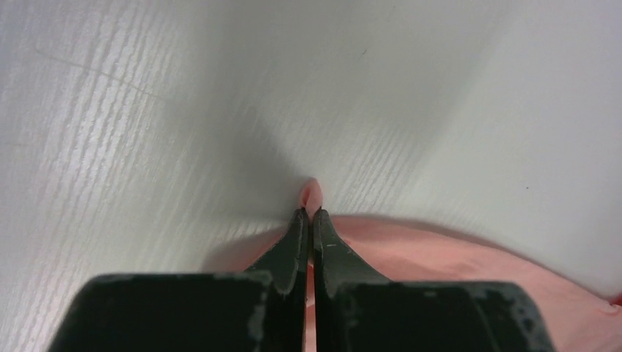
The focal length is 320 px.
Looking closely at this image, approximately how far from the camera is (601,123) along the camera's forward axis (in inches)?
7.68

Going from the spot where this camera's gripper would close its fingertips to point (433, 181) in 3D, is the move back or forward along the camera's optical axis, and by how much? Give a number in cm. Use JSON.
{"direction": "forward", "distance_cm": 2.0}

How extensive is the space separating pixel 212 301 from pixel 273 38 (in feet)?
0.338

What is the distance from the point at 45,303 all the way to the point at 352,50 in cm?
16.0

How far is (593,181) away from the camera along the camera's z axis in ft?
0.721

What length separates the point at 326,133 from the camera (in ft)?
0.450

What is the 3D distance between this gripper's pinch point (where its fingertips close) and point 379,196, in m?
0.037

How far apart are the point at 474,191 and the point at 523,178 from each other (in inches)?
1.47

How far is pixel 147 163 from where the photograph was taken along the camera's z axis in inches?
4.65

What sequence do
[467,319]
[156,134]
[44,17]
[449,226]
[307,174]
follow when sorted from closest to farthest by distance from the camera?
[467,319] → [44,17] → [156,134] → [307,174] → [449,226]

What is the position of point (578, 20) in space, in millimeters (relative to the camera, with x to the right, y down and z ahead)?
(129, -77, 155)

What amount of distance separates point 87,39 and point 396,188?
13.8 centimetres

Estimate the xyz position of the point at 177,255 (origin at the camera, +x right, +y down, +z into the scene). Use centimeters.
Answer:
(-6.1, 3.4, 13.8)

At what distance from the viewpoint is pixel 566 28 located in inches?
6.08

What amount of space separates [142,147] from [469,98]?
14.5cm

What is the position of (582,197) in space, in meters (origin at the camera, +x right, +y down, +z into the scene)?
(0.190, 0.014, 0.224)

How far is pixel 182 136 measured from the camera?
0.118 m

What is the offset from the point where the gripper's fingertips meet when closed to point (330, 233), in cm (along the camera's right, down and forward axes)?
(0.7, 0.1, -4.0)

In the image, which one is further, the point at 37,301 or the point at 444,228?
the point at 444,228

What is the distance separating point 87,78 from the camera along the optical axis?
0.330ft

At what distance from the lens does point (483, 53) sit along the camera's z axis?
0.475 ft

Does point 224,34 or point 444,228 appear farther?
point 444,228

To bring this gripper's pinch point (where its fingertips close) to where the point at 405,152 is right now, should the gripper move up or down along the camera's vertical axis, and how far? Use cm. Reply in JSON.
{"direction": "up", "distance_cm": 3.1}

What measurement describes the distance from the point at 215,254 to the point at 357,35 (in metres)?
0.112

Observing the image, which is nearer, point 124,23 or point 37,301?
point 124,23

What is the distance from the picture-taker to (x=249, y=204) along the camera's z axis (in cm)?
14.0

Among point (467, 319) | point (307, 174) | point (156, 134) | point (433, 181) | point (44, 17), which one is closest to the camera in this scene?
point (467, 319)
